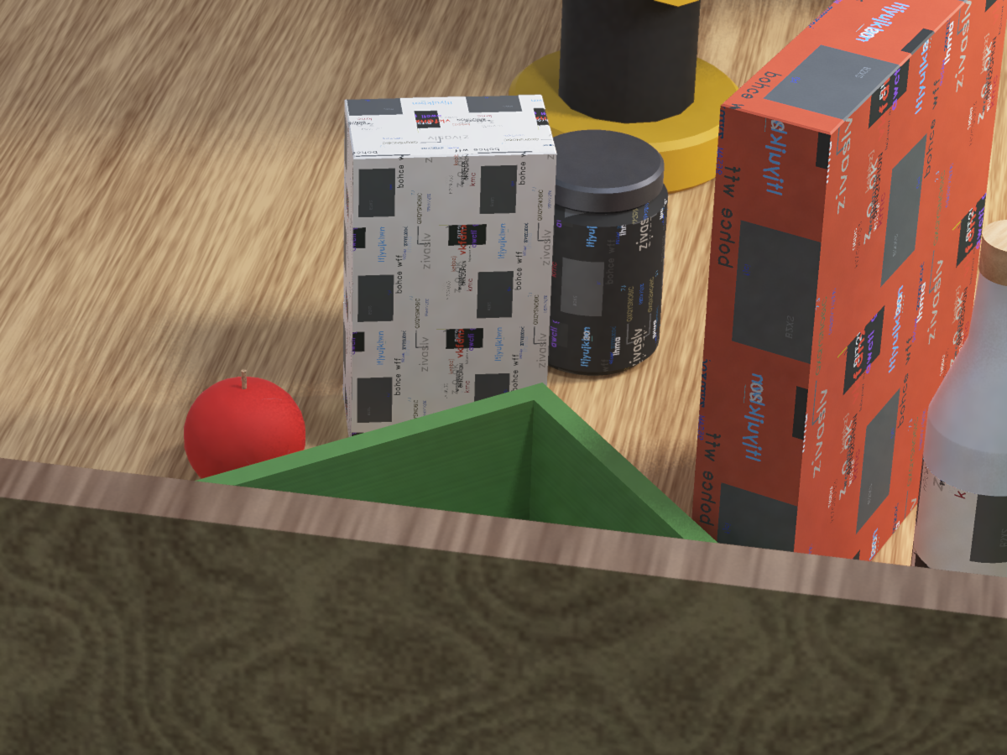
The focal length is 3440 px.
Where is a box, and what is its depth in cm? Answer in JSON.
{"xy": [444, 252], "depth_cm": 169.5}
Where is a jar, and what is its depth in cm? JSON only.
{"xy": [606, 252], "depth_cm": 178.3}
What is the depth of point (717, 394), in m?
1.554
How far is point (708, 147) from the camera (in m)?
1.998
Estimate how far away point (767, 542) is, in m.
1.578
